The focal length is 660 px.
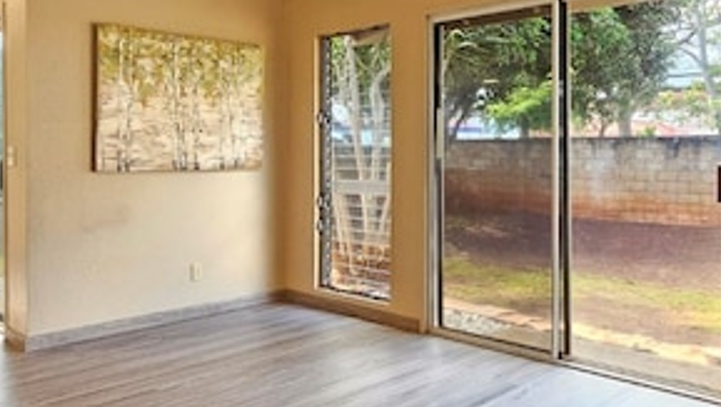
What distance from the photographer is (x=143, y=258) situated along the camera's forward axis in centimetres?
471

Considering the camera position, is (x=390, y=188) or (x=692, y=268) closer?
(x=692, y=268)

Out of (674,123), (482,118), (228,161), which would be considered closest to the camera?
(674,123)

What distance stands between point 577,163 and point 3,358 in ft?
11.6

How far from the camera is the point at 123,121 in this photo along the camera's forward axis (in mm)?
4525

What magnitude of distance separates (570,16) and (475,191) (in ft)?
4.10

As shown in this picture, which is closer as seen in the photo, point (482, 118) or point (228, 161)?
point (482, 118)

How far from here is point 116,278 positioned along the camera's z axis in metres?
4.58

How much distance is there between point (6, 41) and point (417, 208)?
289 cm

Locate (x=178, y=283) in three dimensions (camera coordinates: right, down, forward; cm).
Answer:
(-129, 55, 490)

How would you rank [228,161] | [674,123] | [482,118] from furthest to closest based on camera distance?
[228,161] → [482,118] → [674,123]

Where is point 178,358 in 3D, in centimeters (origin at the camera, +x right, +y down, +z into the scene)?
(-105, 88, 404)

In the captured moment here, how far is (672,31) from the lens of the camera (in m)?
3.28

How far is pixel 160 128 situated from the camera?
471cm

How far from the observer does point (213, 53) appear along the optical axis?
494 cm

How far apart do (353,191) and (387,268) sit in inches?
26.5

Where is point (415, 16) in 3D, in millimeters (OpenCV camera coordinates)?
(386, -1297, 4438)

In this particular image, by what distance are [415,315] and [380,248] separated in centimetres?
59

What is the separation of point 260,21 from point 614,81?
2894 mm

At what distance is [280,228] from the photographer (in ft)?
18.1

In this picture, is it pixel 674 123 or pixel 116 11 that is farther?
pixel 116 11

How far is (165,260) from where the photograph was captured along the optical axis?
4819mm

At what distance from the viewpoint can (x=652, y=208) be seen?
343cm
